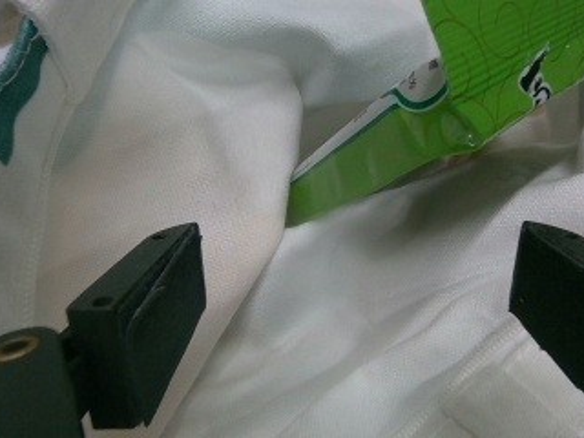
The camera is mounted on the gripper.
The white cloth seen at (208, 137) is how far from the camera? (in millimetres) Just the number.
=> 151
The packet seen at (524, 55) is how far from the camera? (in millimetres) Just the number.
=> 86
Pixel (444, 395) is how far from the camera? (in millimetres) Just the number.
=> 118
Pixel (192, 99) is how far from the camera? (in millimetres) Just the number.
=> 158
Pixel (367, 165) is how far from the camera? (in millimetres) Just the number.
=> 124
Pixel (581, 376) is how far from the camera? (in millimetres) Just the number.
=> 68
